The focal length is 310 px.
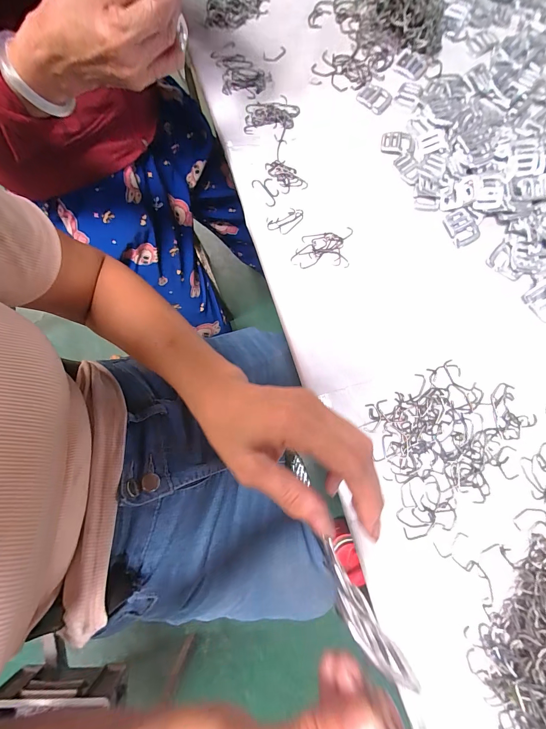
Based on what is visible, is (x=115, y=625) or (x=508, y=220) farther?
(x=508, y=220)

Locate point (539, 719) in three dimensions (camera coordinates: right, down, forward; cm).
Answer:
(22.7, 30.3, 26.3)

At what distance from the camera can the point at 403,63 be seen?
1.497 ft

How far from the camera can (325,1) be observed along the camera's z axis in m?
0.491

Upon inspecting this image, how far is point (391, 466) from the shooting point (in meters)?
0.338

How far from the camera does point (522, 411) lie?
1.123ft

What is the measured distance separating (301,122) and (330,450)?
18.74 inches

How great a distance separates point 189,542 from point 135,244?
45.6cm

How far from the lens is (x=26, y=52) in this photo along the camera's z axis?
26.9 centimetres

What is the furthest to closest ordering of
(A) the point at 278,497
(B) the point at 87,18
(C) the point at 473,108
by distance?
(C) the point at 473,108 > (B) the point at 87,18 > (A) the point at 278,497

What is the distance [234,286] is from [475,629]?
1256 millimetres

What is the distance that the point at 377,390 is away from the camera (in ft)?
1.152

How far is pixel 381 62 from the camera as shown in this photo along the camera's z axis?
0.460 metres

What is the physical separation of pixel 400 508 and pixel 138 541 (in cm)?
26.8

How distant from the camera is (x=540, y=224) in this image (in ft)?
1.212

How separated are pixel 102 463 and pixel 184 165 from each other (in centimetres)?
54.5

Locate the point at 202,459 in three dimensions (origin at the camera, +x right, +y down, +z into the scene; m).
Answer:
(-0.078, 0.104, 0.338)

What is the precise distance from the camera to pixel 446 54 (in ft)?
1.531

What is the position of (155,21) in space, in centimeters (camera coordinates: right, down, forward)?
(-9.3, -26.9, 24.2)

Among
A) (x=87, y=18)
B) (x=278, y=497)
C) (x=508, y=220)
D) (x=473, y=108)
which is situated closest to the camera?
(x=278, y=497)

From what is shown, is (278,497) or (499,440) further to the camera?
(499,440)

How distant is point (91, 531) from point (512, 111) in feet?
2.316

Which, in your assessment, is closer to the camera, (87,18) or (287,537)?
(87,18)
